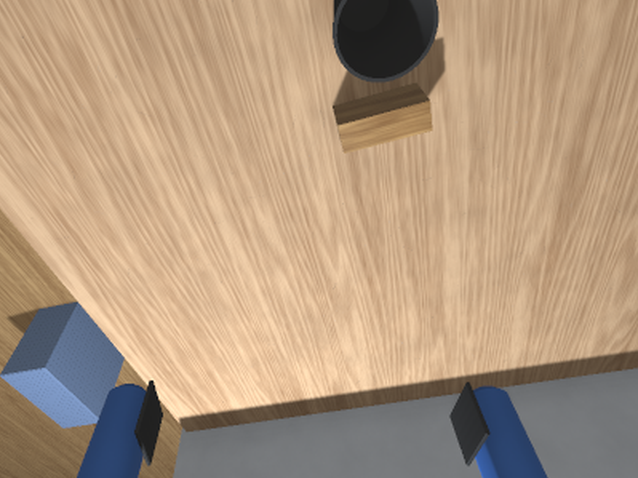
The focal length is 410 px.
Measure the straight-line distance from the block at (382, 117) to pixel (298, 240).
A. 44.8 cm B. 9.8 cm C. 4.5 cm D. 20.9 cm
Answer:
D
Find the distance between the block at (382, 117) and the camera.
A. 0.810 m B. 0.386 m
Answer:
B
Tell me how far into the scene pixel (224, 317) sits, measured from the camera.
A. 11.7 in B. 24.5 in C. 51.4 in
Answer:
B
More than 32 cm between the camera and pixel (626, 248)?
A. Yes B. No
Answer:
A
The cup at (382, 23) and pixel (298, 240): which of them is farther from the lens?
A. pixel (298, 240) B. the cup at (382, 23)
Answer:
A
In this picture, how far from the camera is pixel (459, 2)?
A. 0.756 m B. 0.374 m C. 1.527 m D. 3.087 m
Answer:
B
